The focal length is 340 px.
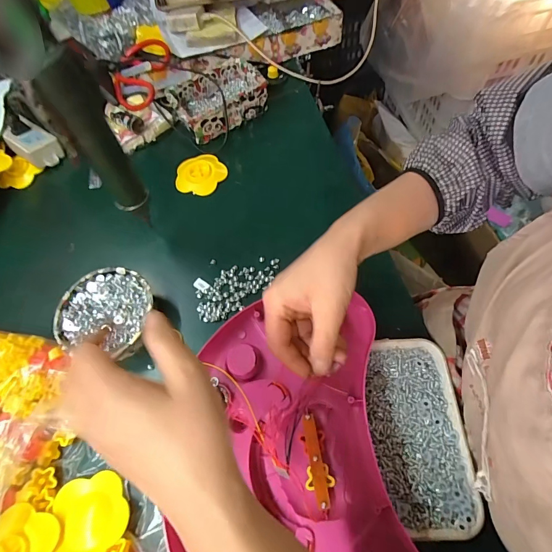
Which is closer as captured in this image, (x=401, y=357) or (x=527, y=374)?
(x=527, y=374)

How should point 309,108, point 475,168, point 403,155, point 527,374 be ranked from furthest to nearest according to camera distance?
point 403,155 > point 309,108 > point 475,168 > point 527,374

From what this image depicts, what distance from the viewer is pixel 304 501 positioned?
0.32 m

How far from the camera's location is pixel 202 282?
1.491 feet

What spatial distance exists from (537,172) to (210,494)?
326mm

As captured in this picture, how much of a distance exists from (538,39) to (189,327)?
2.985ft

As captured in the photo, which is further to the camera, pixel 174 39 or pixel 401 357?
pixel 174 39

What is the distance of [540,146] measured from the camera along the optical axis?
0.27 meters

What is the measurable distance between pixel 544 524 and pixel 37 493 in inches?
17.03

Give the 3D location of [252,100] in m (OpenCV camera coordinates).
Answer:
(-0.038, -0.289, 0.568)

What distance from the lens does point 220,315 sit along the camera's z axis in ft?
1.43

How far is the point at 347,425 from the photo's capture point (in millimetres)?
335

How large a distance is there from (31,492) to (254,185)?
1.505 ft

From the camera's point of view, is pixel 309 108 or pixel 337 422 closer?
pixel 337 422

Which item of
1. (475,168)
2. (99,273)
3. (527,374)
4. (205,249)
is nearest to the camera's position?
(527,374)

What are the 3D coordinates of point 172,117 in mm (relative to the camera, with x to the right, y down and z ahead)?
(-177, -272, 590)

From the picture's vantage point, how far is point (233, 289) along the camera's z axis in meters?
0.45

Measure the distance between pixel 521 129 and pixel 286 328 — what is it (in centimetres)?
26.0

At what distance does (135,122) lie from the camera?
0.56 metres

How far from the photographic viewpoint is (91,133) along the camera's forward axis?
334 millimetres

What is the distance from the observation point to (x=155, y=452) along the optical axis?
18.3 cm

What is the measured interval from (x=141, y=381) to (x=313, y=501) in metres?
0.21

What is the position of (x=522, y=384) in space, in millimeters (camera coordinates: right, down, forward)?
(138, 61, 193)
